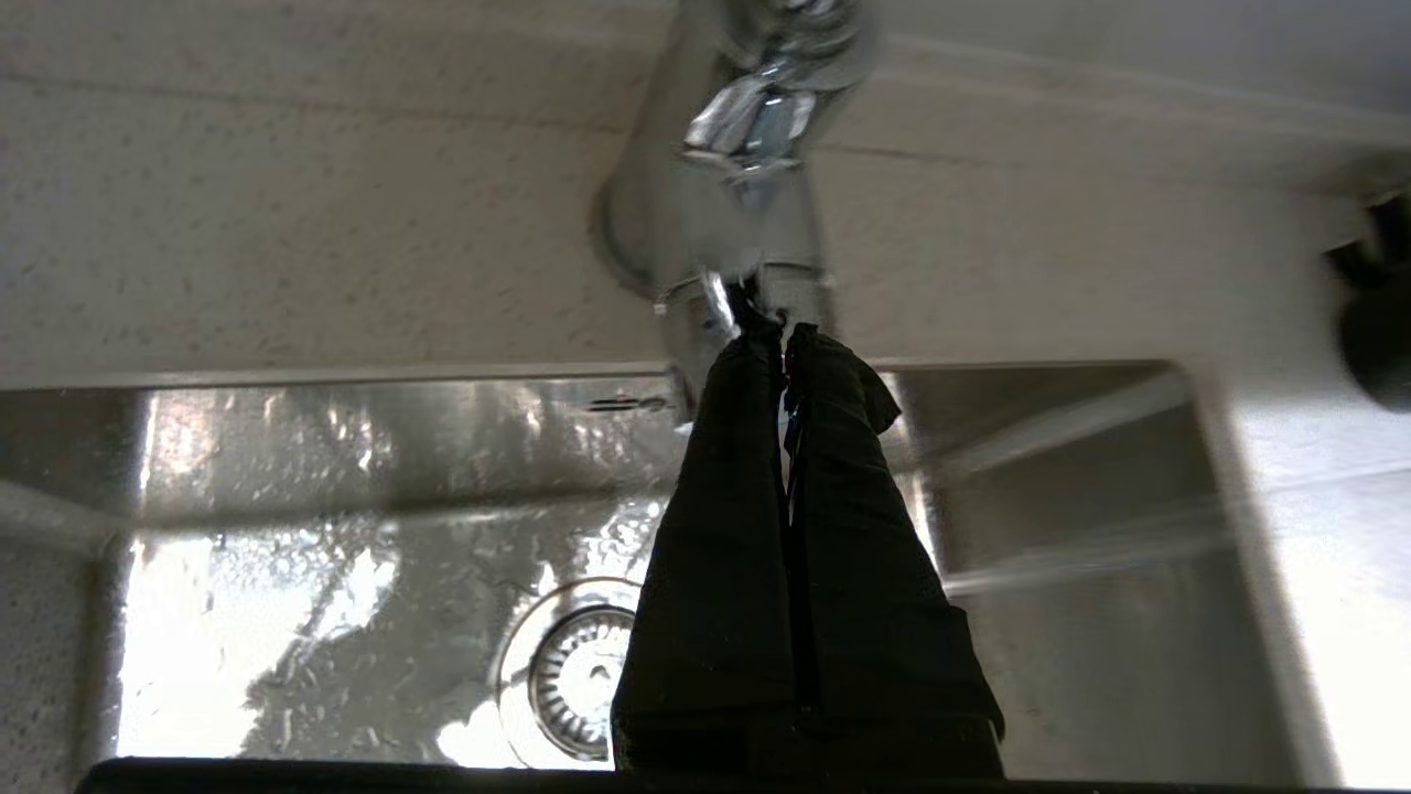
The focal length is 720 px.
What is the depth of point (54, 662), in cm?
28.6
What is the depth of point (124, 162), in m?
0.19
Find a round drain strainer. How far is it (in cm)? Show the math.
Position in the image: (575, 671)
Edge pixels: (562, 748), (588, 608)
Size in the image = sqrt((588 - 562)^2 + (748 - 608)^2) = 142 px
Physical size ≈ 7.4 cm
Distance from the camera = focal length * physical size / size in the image = 720 * 7.4 / 142 = 37.5 cm
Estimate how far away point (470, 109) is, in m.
0.21
